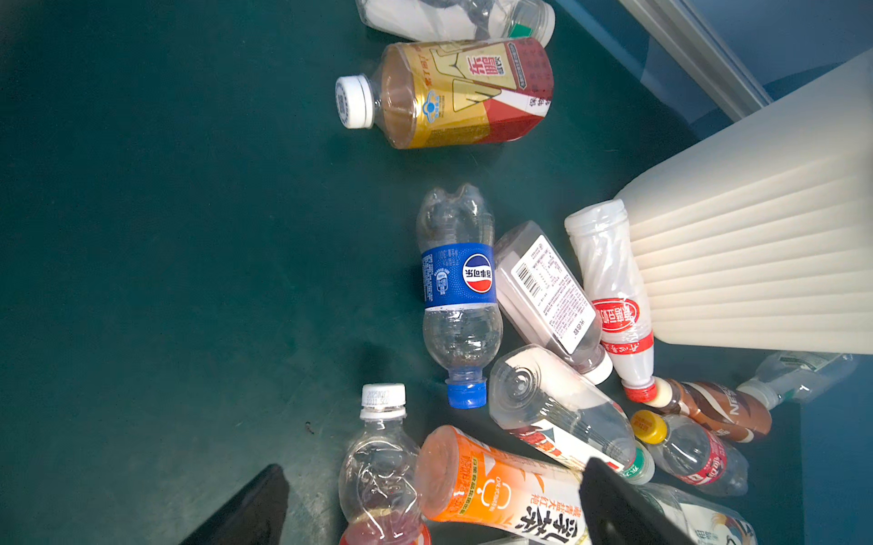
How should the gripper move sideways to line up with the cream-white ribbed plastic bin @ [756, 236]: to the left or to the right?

right

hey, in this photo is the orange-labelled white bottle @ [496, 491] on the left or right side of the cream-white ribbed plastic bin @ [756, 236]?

left

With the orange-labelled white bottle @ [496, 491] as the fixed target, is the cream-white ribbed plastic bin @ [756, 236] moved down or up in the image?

down

